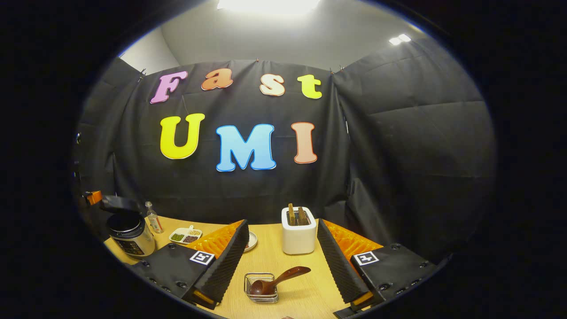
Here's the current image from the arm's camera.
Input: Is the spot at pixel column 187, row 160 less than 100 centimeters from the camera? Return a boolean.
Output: True
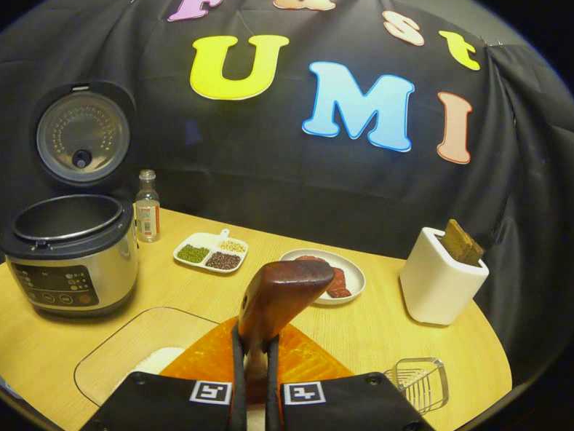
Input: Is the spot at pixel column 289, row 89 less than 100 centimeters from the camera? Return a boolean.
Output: True
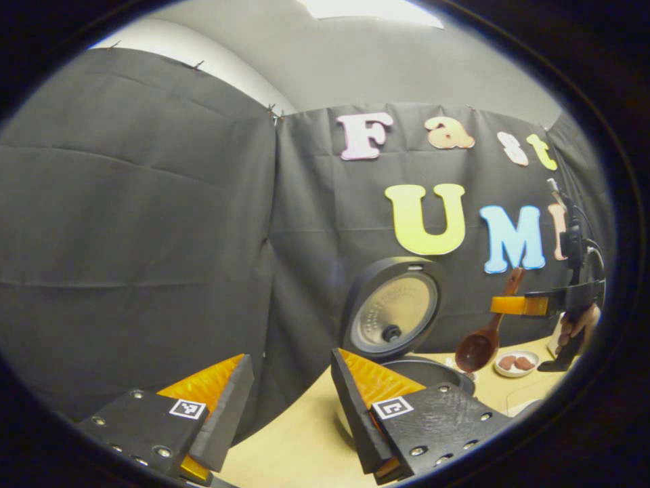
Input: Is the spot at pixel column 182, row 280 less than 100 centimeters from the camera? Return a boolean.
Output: True
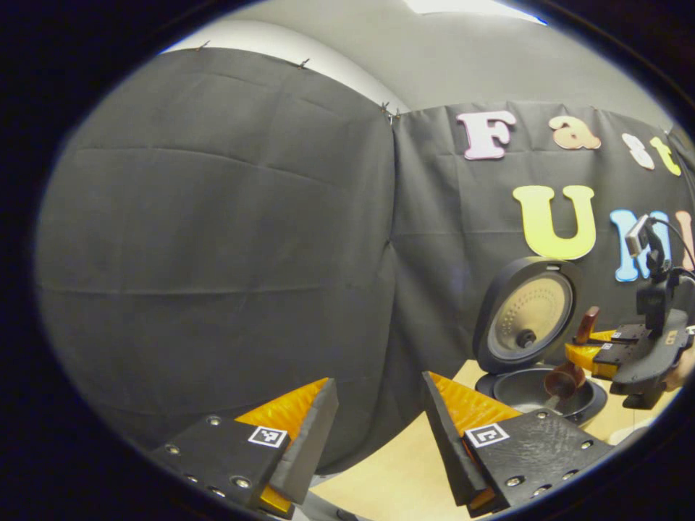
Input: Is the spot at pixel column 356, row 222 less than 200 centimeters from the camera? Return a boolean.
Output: True
